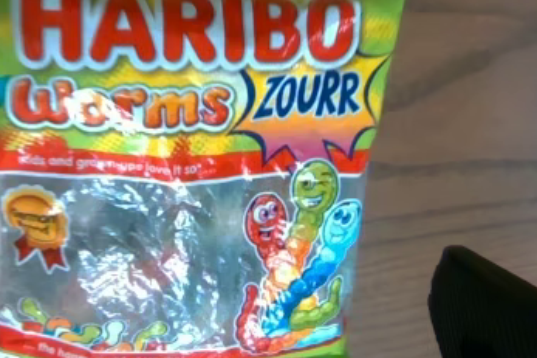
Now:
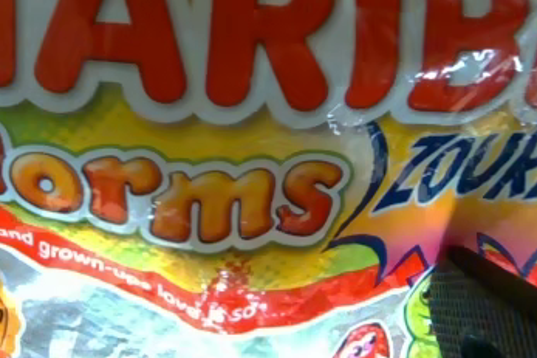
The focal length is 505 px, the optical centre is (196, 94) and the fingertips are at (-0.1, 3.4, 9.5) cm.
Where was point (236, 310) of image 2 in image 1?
[186, 167]
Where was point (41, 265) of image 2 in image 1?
[78, 175]
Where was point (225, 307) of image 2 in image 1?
[180, 165]
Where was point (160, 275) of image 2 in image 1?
[147, 154]
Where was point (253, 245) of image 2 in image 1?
[190, 129]
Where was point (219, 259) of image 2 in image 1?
[176, 136]
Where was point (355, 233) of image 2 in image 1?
[244, 129]
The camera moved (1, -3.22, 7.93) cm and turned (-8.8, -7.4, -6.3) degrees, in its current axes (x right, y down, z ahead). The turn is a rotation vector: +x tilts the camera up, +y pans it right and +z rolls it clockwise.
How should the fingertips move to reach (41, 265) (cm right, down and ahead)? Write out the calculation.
Same point in image 1: (78, 175)
Lens distortion: small
Corrected for the turn = (78, 175) rotated by (8.8, 7.4, 6.3) degrees = (142, 86)
Parallax in y = 86 - 265 = -179 px
Pixels from centre = 86 - 94 = -8 px
Depth = (focal length · move down - pixels from centre · move ahead) / parallax = (505 · (-3.22) - (-8) · 7.93) / (-179) = (-1626.1 - (-63.44)) / (-179) = -1562.66 / (-179) = 8.7 cm
Right of the camera = (x - centre x) · depth / focal length = (41 - 196) · 8.7 / 505 = -2.7 cm
Down from the camera = (y - centre y) · depth / focal length = (265 - 94) · 8.7 / 505 = 2.9 cm
From the fingertips = (right, down, depth) - fingertips = (-2.7, 2.9, 8.7) - (-0.1, 3.4, 9.5) = (-2.6, -0.5, -0.8) cm
If I closed now, would that point be between the fingertips? maybe
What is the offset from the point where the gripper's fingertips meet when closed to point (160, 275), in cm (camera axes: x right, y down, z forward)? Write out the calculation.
Same point in image 1: (147, 154)
Lens distortion: small
Corrected for the turn = (147, 154) rotated by (8.8, 7.4, 6.3) degrees = (211, 74)
Parallax in y = 74 - 275 = -201 px
Pixels from centre = 74 - 94 = -20 px
Depth = (focal length · move down - pixels from centre · move ahead) / parallax = (505 · (-3.22) - (-20) · 7.93) / (-201) = (-1626.1 - (-158.6)) / (-201) = -1467.5 / (-201) = 7.3 cm
Right of the camera = (x - centre x) · depth / focal length = (160 - 196) · 7.3 / 505 = -0.5 cm
Down from the camera = (y - centre y) · depth / focal length = (275 - 94) · 7.3 / 505 = 2.6 cm
From the fingertips = (right, down, depth) - fingertips = (-0.5, 2.6, 7.3) - (-0.1, 3.4, 9.5) = (-0.4, -0.8, -2.2) cm
If I closed now, would that point be between the fingertips? maybe
